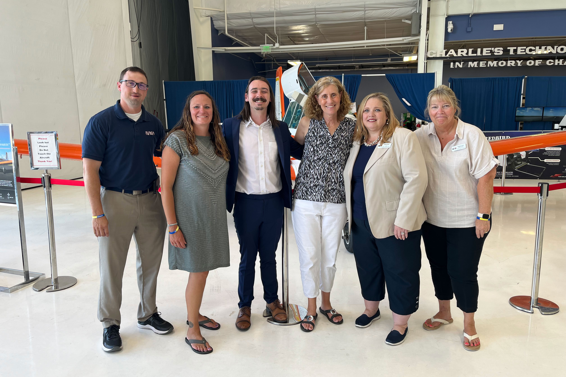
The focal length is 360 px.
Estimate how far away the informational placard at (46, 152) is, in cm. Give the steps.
Endpoints: (43, 131), (43, 169)
Actual size ≈ 30.0 cm
Apparent size = 169 − 131 = 38 px
Depth = focal length × actual size / apparent size = 360 × 30.0 / 38 = 284.2 cm
